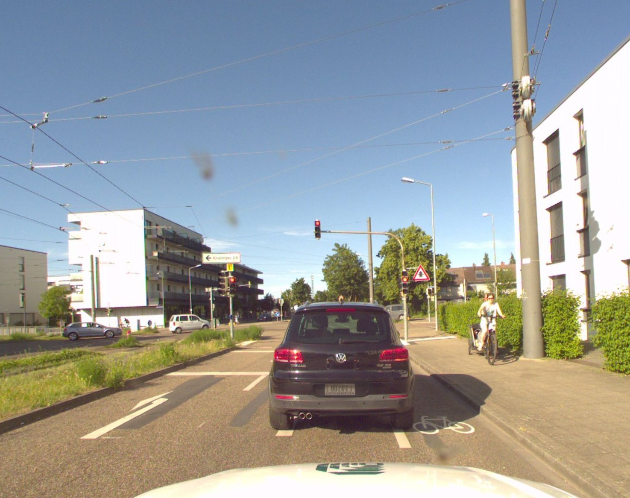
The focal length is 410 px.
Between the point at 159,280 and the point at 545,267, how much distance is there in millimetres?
53956

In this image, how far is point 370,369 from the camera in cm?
454

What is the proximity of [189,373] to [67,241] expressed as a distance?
5905 cm

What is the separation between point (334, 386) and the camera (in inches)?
179

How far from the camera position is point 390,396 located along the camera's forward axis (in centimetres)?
452

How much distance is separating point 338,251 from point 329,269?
328 cm

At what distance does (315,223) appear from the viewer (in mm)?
19891

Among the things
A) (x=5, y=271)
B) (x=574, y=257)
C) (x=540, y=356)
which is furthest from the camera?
(x=5, y=271)

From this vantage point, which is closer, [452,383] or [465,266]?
[452,383]

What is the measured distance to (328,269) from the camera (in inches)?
2740

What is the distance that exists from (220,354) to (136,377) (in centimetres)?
576

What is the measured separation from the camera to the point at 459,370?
8.90m

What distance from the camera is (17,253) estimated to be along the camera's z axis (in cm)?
6959

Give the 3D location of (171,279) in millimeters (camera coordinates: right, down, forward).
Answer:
(-20804, 4596, 62416)

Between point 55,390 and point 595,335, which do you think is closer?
point 55,390

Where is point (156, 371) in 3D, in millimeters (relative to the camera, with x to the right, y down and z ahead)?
(-3779, 2924, 9915)

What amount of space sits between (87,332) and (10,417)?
105 feet

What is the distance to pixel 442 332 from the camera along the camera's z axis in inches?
846

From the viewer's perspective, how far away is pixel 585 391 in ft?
19.6

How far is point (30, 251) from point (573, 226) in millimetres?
80262

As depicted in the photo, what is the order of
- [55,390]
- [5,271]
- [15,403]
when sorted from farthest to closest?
1. [5,271]
2. [55,390]
3. [15,403]

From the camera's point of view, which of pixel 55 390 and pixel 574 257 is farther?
pixel 574 257

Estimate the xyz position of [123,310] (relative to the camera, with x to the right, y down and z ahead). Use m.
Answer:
(-26.93, 8.79, 60.19)
